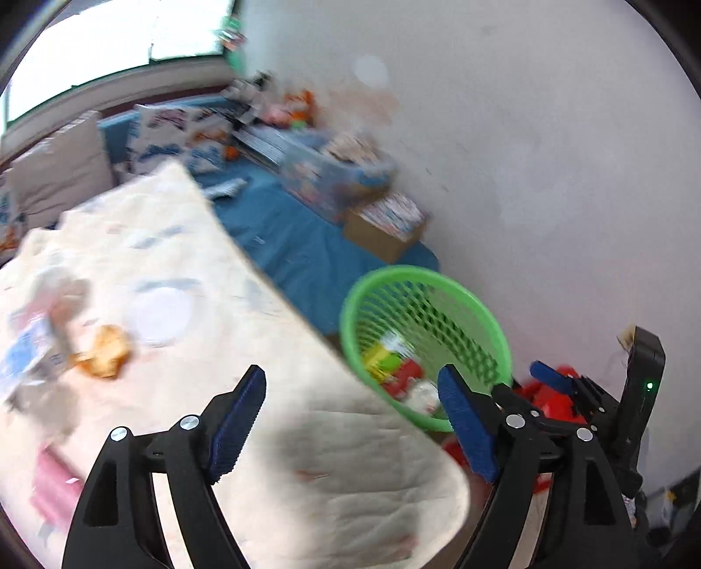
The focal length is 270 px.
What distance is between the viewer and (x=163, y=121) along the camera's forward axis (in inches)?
35.47

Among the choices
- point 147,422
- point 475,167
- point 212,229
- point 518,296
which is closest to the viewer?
point 147,422

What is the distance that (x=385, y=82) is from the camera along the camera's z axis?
2.644ft

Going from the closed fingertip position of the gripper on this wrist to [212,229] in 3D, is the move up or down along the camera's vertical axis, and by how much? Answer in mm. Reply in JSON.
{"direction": "up", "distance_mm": 134}

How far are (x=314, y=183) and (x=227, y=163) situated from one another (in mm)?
652

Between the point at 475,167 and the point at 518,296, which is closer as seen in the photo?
the point at 475,167

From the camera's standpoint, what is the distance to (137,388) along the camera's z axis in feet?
0.593

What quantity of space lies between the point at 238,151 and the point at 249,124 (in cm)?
16.9

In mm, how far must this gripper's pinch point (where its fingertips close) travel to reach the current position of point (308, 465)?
118

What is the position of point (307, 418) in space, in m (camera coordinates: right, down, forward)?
(-0.035, 0.103, 0.213)

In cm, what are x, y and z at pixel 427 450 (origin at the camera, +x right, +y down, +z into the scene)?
(7.2, 14.0, 21.2)

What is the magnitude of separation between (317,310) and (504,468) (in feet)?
2.139

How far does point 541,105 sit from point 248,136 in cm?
135.8

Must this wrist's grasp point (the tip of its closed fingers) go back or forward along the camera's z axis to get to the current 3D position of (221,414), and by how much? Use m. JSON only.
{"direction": "back", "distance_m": 0.054}

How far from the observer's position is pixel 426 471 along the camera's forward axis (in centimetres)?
19.7

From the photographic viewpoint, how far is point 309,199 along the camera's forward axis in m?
0.980

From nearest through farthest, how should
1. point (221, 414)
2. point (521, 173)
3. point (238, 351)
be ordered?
point (221, 414)
point (238, 351)
point (521, 173)

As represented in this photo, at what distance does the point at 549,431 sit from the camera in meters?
0.127

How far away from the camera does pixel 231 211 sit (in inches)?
35.21

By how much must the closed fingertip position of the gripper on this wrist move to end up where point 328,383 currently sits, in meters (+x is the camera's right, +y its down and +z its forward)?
(-0.019, 0.044, 0.109)

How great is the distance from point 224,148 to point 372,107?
0.811m

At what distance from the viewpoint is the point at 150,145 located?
2.992 ft

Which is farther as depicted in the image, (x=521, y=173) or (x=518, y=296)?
(x=518, y=296)

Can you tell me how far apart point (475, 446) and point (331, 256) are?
2.588ft

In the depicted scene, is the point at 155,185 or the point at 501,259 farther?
the point at 501,259

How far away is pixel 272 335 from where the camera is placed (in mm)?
260

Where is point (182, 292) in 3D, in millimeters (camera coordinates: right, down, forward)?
(-188, -6, 264)
